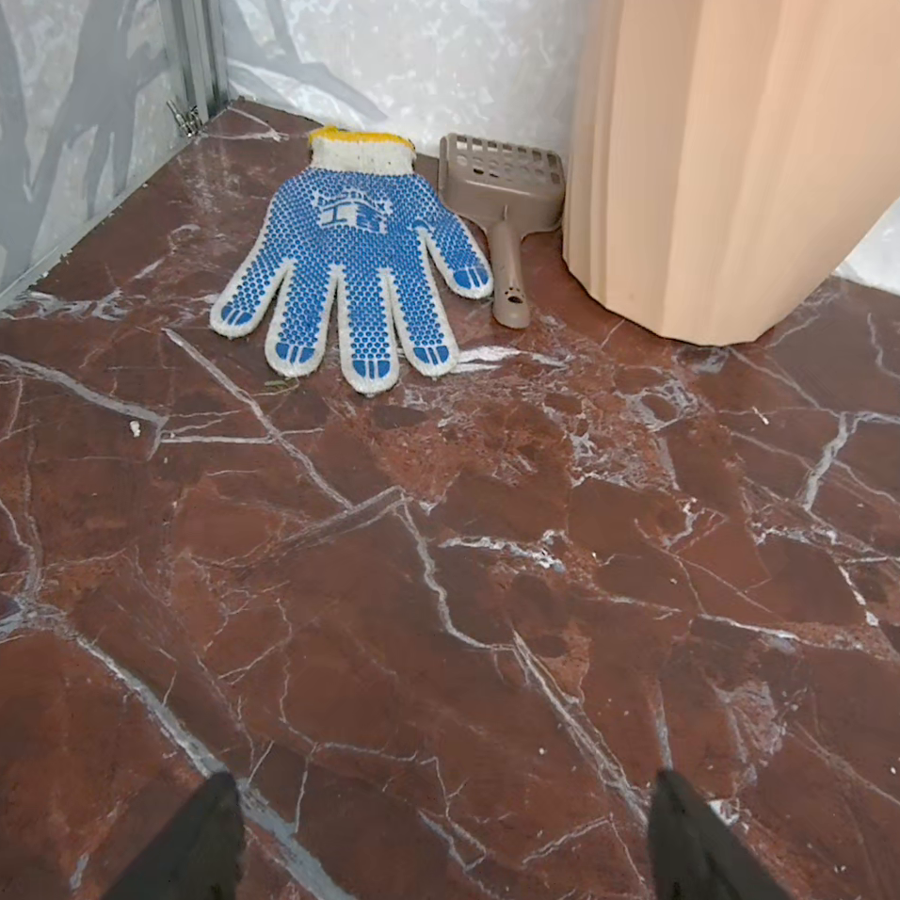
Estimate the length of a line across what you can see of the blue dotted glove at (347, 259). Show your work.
True span ≈ 12.8 cm
Edges: (266, 214), (445, 315)
Apparent span = √((445 − 266)² + (315 − 214)²) = 206 px
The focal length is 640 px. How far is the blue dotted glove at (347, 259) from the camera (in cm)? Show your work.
Distance = focal length × true span / apparent span = 640 × 12.8 / 206 = 39.8 cm
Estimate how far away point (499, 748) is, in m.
0.23
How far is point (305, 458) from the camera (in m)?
0.30
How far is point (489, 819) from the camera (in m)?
0.22
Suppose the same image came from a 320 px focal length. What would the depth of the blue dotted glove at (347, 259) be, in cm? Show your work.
Distance = focal length × true span / apparent span = 320 × 12.8 / 206 = 19.9 cm
